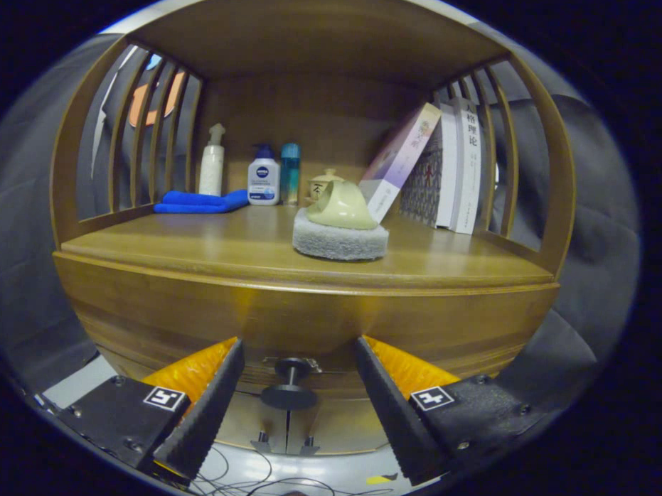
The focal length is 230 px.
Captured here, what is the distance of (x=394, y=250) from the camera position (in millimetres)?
188

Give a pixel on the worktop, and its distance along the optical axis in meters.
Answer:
[183,251], 0.139 meters

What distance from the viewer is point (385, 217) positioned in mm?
376

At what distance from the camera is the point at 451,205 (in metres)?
0.317

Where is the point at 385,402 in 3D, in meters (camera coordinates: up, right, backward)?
(-0.079, 0.027, -0.078)

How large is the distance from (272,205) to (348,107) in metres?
0.298

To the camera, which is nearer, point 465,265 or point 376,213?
point 465,265

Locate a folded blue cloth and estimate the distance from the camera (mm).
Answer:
[200,202], 311 mm

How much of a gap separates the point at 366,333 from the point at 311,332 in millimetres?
36

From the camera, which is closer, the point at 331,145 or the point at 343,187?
the point at 343,187

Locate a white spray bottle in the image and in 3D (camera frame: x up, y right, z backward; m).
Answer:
[212,160], at (0.200, -0.227, -0.377)

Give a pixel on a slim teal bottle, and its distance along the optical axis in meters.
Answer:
(289, 173), 0.417 meters

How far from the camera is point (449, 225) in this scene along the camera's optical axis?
0.326 m

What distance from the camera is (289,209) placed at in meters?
0.377

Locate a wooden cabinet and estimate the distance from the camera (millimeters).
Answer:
(306, 305), 127 millimeters

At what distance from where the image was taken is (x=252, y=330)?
0.130 m

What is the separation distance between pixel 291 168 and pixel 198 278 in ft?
1.161

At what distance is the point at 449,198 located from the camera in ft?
1.026

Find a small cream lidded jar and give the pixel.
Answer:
(324, 183)

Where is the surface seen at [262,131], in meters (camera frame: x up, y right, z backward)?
(0.286, -0.138, -0.408)

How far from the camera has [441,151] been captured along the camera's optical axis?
29.3 centimetres

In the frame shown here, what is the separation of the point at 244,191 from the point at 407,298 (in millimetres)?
414

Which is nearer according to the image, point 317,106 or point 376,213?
point 376,213
